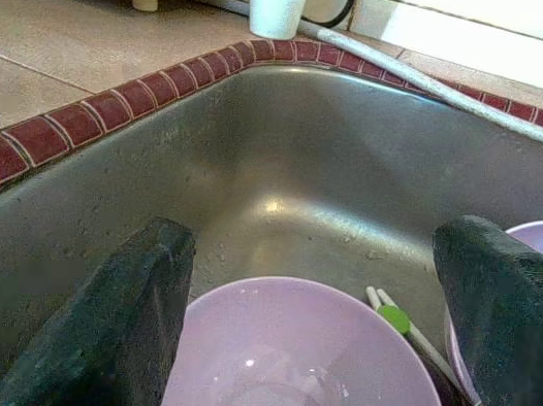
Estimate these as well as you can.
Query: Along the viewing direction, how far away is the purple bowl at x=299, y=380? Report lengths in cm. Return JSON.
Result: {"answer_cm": 22.9}
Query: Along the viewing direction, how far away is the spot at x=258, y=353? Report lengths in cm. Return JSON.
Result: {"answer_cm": 23.0}
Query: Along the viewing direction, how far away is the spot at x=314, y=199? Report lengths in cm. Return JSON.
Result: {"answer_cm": 39.0}
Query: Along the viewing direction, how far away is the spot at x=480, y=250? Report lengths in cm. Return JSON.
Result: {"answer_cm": 8.0}
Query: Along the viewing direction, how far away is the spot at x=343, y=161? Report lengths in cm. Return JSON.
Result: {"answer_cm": 36.3}
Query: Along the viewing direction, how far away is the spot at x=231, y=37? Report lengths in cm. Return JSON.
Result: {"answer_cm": 31.2}
